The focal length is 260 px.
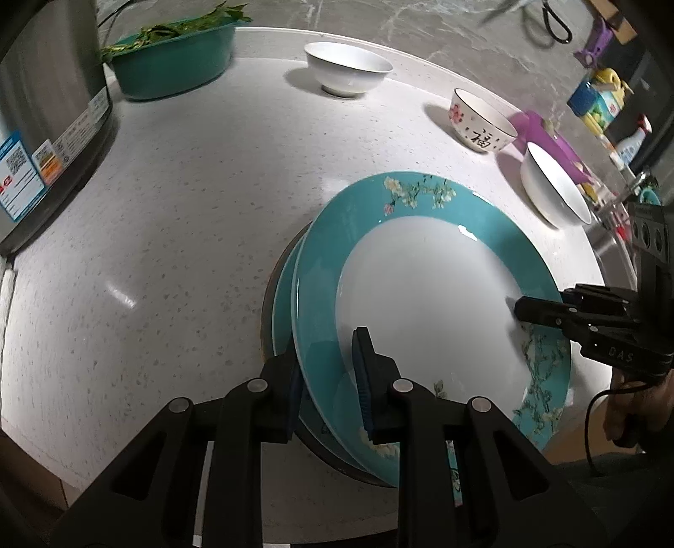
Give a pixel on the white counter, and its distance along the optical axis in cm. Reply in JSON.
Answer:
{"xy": [190, 210], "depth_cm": 16.5}

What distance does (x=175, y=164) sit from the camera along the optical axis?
18.5cm

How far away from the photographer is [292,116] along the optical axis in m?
0.24

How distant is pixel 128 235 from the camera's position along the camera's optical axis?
0.488ft

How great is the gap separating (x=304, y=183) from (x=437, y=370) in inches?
6.53

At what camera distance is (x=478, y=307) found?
168mm

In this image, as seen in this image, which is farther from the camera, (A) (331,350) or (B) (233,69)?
(B) (233,69)

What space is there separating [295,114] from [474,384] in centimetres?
29.9

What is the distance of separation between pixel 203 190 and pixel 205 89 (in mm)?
205

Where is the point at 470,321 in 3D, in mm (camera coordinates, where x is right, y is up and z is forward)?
(96, -31, 162)

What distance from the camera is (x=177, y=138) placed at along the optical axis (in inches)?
7.89

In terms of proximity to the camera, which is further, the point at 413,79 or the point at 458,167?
the point at 413,79

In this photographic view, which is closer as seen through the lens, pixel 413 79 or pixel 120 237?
pixel 120 237

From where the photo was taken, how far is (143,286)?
134mm

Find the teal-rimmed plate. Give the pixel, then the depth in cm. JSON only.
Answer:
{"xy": [425, 286], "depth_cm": 16.4}

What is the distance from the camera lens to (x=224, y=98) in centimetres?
24.2

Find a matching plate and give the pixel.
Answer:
(284, 303)

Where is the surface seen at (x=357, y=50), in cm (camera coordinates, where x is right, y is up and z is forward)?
(3.9, 35.4, 29.7)

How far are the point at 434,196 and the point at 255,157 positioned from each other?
0.15 meters

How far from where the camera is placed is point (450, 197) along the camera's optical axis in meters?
0.18
